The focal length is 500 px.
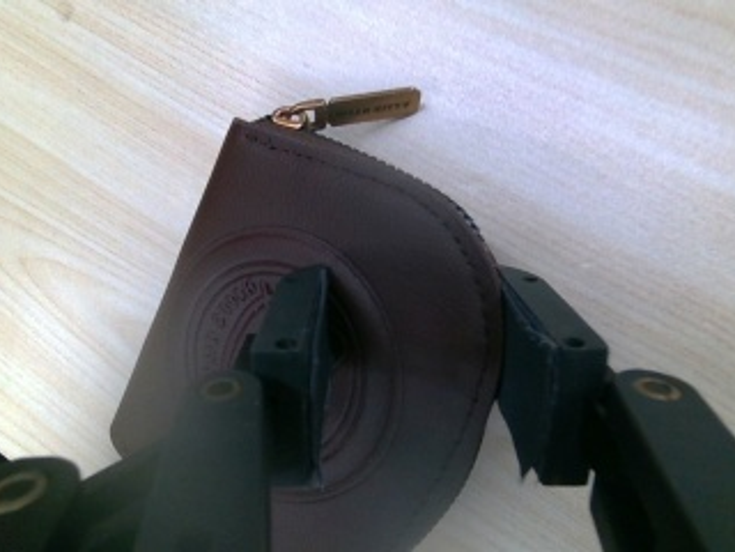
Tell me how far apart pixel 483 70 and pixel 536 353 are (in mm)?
81

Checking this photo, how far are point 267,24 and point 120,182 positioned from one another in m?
0.066

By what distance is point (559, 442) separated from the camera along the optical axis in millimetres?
75

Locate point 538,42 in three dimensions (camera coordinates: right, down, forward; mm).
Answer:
(42, -57, 122)

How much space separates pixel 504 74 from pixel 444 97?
0.051ft

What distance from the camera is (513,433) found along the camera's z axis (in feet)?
0.285

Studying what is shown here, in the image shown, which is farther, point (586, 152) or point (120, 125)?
point (120, 125)

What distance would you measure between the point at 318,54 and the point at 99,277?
9.8cm

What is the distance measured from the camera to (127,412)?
0.438ft

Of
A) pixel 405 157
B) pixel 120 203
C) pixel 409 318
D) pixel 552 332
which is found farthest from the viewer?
pixel 120 203

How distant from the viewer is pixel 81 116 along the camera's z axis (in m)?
0.154

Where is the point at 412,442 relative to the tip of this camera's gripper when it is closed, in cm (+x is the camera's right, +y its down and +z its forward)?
(0.3, 3.2, 0.2)

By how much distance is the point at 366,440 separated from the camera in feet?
0.384

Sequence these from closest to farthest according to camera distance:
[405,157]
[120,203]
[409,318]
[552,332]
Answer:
[552,332]
[409,318]
[405,157]
[120,203]

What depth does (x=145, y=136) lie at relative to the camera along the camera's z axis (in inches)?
5.91

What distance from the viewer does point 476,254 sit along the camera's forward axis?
102mm

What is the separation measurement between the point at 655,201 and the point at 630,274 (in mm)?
19

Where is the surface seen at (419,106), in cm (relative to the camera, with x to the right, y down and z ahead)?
(1.3, -4.3, 12.7)

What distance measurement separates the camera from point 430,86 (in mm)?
129

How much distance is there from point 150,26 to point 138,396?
4.19 inches

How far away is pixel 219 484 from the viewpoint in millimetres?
54

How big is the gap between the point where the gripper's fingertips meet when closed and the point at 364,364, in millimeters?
16

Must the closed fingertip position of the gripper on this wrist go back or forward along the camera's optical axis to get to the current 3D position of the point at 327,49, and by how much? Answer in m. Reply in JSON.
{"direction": "forward", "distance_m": 0.021}

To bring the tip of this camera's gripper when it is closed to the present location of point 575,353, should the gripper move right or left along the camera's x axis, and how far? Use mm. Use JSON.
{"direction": "right", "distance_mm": 22}

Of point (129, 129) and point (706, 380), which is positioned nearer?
point (706, 380)

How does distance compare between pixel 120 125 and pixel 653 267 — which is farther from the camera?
pixel 120 125

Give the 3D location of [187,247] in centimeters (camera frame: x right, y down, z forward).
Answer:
(-4.7, -0.7, 12.9)
